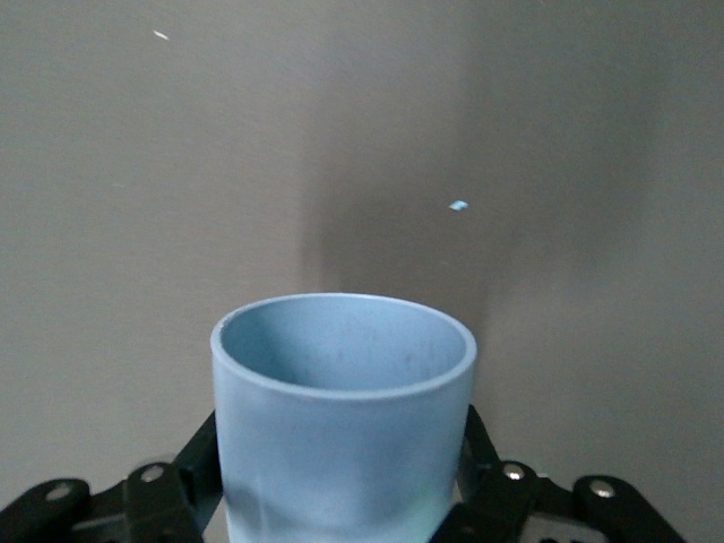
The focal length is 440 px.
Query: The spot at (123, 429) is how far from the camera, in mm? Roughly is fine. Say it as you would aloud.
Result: two hundred thirty-one millimetres
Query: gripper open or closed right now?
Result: It's open, with the fingers apart on either side of the cup.
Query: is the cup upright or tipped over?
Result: It's standing upright.
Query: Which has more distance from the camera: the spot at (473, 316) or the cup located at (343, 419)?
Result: the spot at (473, 316)
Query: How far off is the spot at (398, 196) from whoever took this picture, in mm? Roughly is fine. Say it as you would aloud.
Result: two hundred nine millimetres
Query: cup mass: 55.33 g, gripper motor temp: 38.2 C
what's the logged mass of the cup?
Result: 55.33 g
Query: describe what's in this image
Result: A light blue cup sits between two black gripper fingers with visible screws, against a plain grey surface with a couple of small bright specks.
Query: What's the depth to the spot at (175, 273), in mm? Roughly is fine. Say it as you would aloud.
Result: two hundred seventeen millimetres
